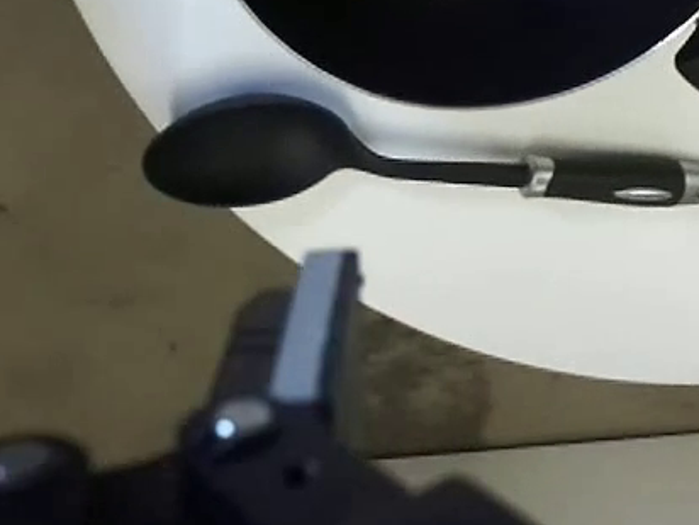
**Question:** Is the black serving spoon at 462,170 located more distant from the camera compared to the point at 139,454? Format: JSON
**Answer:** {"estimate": false}

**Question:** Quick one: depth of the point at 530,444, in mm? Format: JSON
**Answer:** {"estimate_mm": 2163}

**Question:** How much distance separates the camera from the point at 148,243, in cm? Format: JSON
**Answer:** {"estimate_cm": 182.0}

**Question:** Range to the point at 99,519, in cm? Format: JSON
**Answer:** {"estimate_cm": 10.9}

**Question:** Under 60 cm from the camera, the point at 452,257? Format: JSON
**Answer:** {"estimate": false}

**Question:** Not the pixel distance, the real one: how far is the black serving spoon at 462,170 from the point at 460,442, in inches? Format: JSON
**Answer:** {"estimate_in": 57.5}

